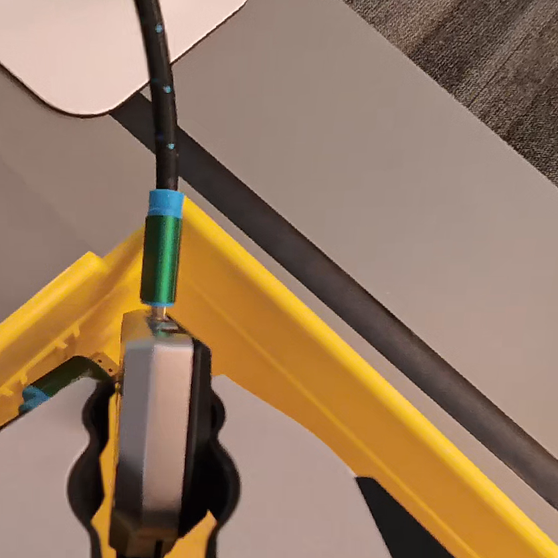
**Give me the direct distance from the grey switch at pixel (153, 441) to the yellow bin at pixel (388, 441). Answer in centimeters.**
About 10.7 cm.

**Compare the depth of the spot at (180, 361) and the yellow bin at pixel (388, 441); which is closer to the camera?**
The spot at (180, 361).

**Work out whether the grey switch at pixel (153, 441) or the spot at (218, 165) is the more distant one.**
The spot at (218, 165).

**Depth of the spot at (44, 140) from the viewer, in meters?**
About 0.285 m.

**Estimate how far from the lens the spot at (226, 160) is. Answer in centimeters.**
About 32.3 cm.

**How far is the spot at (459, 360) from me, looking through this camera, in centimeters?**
About 32.0 cm.

